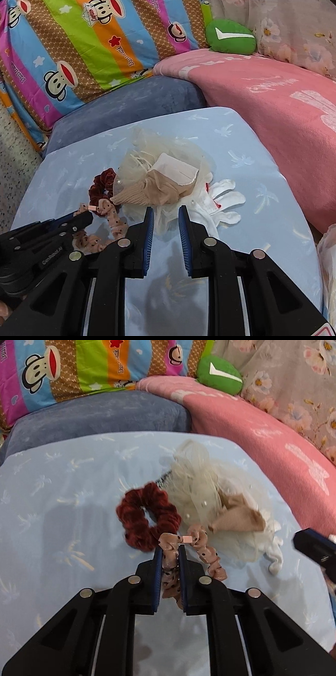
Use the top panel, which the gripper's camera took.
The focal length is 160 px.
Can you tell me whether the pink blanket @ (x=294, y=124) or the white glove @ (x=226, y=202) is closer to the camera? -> white glove
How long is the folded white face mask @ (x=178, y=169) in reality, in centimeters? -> 5.6
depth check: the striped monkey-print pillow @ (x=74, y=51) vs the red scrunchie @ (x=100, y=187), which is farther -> striped monkey-print pillow
